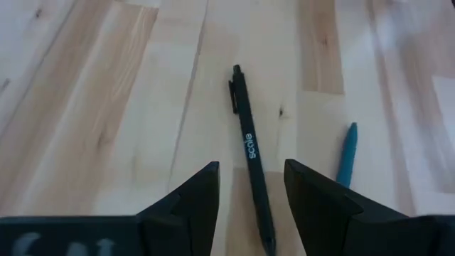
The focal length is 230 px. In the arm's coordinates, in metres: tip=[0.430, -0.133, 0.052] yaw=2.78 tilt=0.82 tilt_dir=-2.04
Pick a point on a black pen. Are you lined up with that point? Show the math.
Black pen: at (250, 153)
Where the gripper would land if lowered straight down: (235, 194)
Offset right in the picture ≈ 0.010 m
Offset up in the picture ≈ 0.027 m
Picture right, in the arm's axes = (cos(yaw), sin(yaw)) = (cos(2.78), sin(2.78)) = (-0.935, 0.354)
Picture up, in the arm's axes = (-sin(yaw), cos(yaw)) = (-0.354, -0.935)
Move = offset right × picture right + offset up × picture up = 0.010 × (-0.935, 0.354) + 0.027 × (-0.354, -0.935) = (-0.019, -0.022) m
New position = tip + move = (0.430, -0.133) + (-0.019, -0.022) = (0.411, -0.155) m
Distance to move = √((-0.019)² + (-0.022)²) = 0.029 m
Lined up (within 0.02 m)? 0.029 ≥ 0.02, so no
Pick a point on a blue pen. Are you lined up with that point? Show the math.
Blue pen: at (347, 154)
Where the gripper would land if lowered straight down: (235, 194)
Offset right in the picture ≈ 0.085 m
Offset up in the picture ≈ 0.030 m
Picture right, in the arm's axes = (cos(yaw), sin(yaw)) = (cos(2.78), sin(2.78)) = (-0.935, 0.354)
Picture up, in the arm's axes = (-sin(yaw), cos(yaw)) = (-0.354, -0.935)
Move = offset right × picture right + offset up × picture up = 0.085 × (-0.935, 0.354) + 0.030 × (-0.354, -0.935) = (-0.090, 0.002) m
New position = tip + move = (0.430, -0.133) + (-0.090, 0.002) = (0.340, -0.131) m
Distance to move = √((-0.090)² + 0.002²) = 0.090 m
Lined up (within 0.02 m)? 0.090 ≥ 0.02, so no
